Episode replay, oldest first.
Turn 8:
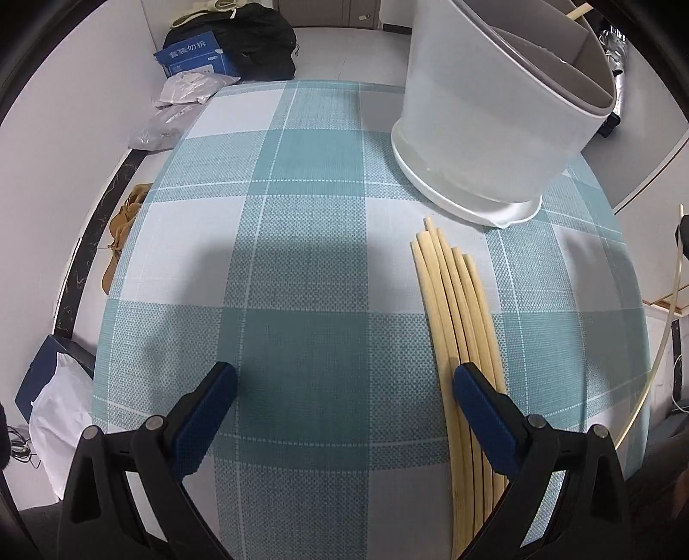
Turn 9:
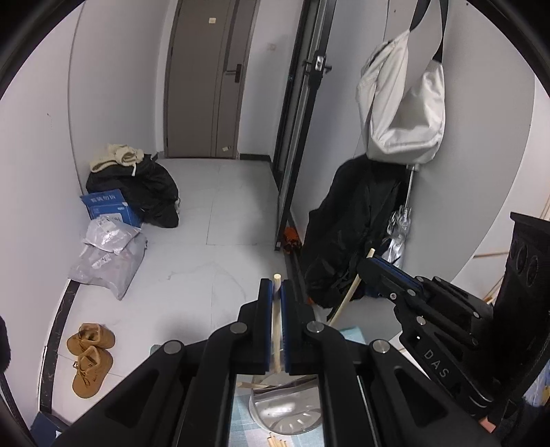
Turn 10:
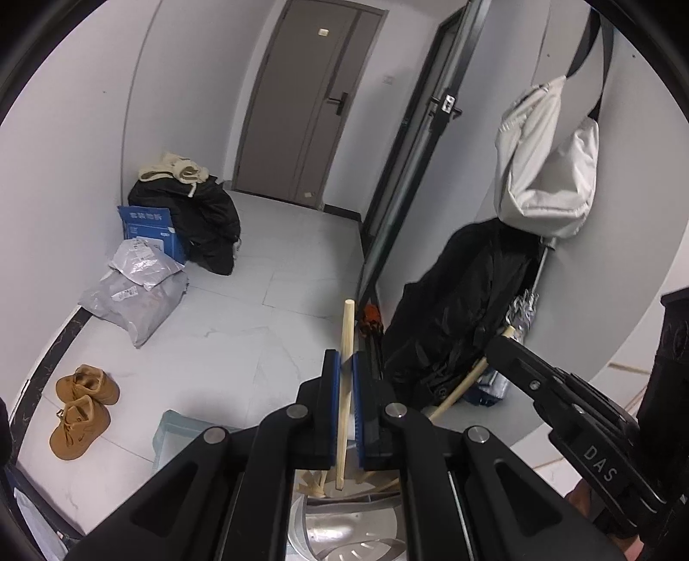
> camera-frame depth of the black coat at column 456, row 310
The black coat at column 456, row 310 is at a depth of 408 mm.
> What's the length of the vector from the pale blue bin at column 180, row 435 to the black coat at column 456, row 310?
Straight-line distance, the pale blue bin at column 180, row 435 to the black coat at column 456, row 310: 452 mm.
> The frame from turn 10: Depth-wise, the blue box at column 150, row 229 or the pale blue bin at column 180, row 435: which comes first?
Between the blue box at column 150, row 229 and the pale blue bin at column 180, row 435, the one more in the foreground is the pale blue bin.
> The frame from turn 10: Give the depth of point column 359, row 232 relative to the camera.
From the lens, point column 359, row 232 is about 2154 mm away.
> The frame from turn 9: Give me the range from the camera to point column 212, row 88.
Measured from the camera, point column 212, row 88 is 1715 mm away.
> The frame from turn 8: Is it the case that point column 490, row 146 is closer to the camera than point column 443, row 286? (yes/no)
Yes
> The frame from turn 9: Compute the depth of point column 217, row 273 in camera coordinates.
Looking through the camera, point column 217, row 273 is about 1015 mm away.
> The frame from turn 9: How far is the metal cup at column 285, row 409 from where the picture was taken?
The photo places the metal cup at column 285, row 409 at a depth of 261 mm.
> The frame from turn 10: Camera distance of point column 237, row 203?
Measured from the camera, point column 237, row 203 is 1940 mm away.
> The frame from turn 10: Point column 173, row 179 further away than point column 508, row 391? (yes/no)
Yes
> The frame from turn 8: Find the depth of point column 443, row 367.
The depth of point column 443, row 367 is 114 mm.
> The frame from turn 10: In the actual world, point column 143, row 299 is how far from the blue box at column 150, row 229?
Point column 143, row 299 and the blue box at column 150, row 229 sit about 329 mm from each other.
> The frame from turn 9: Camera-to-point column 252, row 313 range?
The distance between the lens and point column 252, row 313 is 88 mm.
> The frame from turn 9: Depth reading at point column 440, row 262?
Measured from the camera, point column 440, row 262 is 337 mm away.
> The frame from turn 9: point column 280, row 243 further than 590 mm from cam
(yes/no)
Yes
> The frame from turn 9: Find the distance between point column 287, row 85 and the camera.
The camera is separated from point column 287, row 85 by 1593 mm.
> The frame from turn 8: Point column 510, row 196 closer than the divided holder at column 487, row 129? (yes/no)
No
